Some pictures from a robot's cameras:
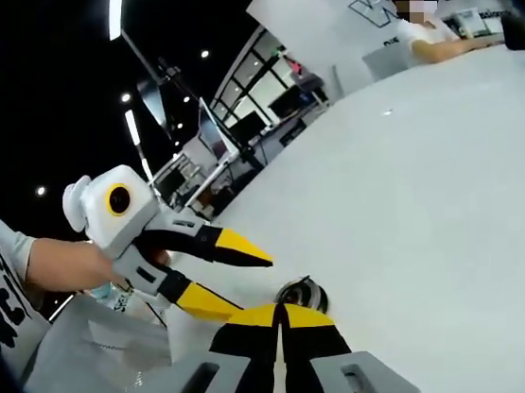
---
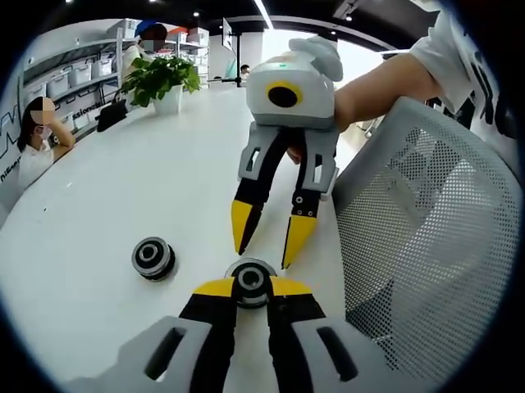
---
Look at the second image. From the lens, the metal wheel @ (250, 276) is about 5.1 in away.
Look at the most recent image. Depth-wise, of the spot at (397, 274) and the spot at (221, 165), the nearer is the spot at (397, 274).
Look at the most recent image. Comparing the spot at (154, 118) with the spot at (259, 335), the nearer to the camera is the spot at (259, 335).
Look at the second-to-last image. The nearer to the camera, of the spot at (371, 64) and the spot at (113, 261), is the spot at (113, 261).
